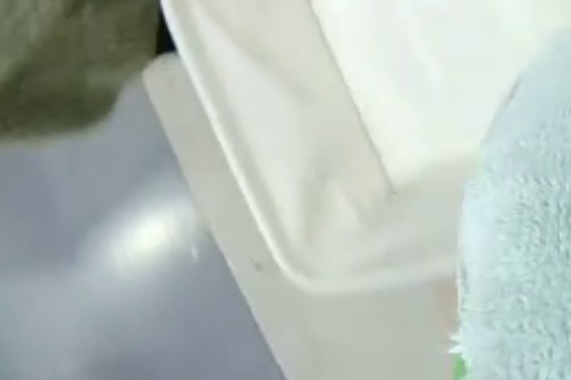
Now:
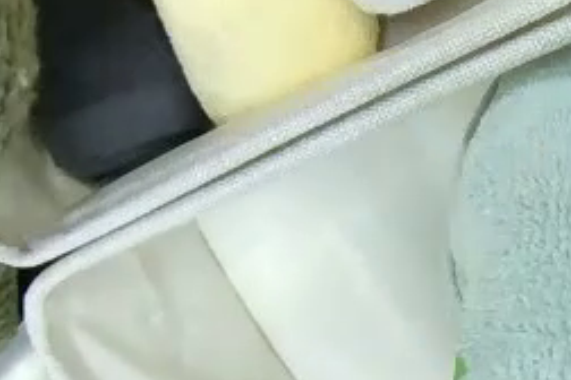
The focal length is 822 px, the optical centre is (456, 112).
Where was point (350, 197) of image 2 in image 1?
out of view
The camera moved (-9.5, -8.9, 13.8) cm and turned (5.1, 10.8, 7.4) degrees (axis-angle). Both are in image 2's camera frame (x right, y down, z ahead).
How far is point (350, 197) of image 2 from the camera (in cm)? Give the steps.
Match in image 1: out of view, so can't triangulate
Estimated depth ≈ 39.1 cm
